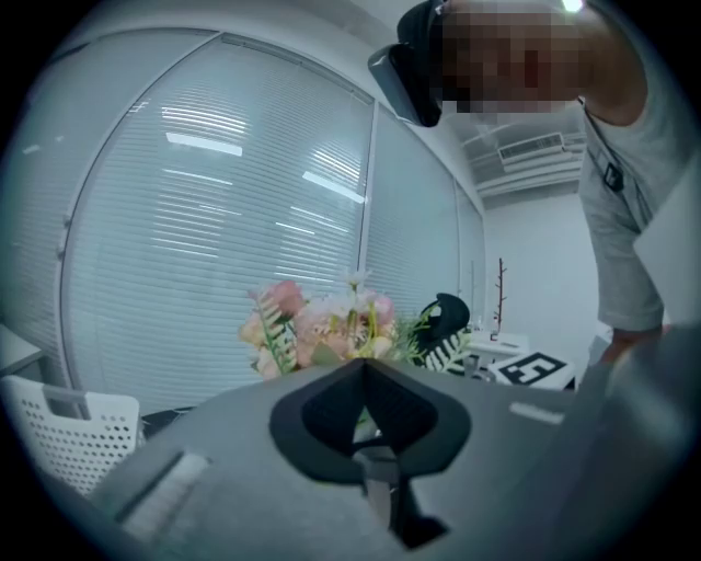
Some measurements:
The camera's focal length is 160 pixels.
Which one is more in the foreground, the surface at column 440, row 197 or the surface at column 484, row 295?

The surface at column 440, row 197 is closest.

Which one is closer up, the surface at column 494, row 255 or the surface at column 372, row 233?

the surface at column 372, row 233

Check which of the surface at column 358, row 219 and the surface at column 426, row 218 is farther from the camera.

The surface at column 426, row 218 is further.

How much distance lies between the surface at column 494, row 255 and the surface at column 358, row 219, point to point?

Roughly 232.2cm in a straight line.

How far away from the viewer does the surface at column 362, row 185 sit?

I'd say 72.3cm.

